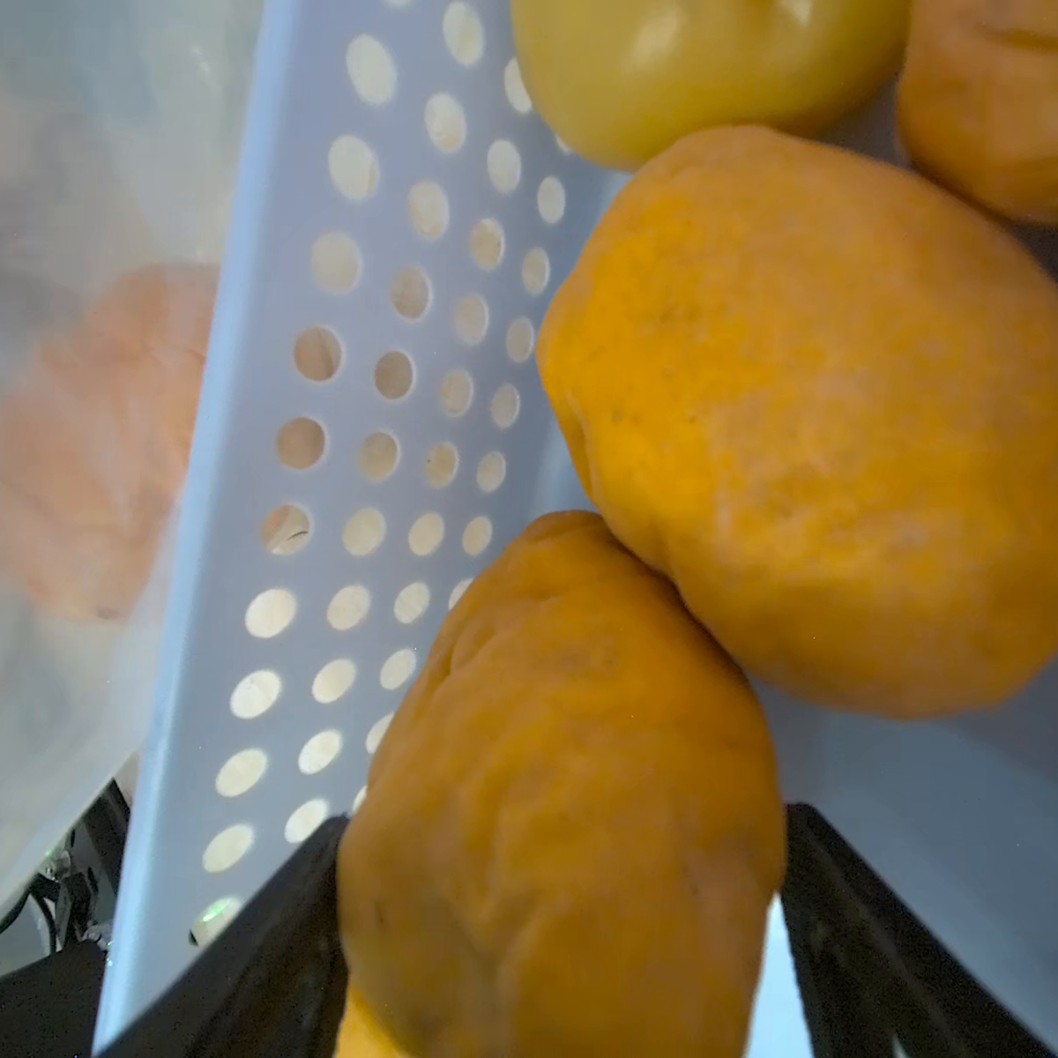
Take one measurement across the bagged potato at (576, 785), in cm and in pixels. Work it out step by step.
Real span ~ 5.4 cm
Edge pixels: (368, 785), (776, 785)
Span in pixels = 776 - 368 = 408 px
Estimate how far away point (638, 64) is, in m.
0.09
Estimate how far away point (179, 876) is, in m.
0.11
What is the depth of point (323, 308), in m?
0.10
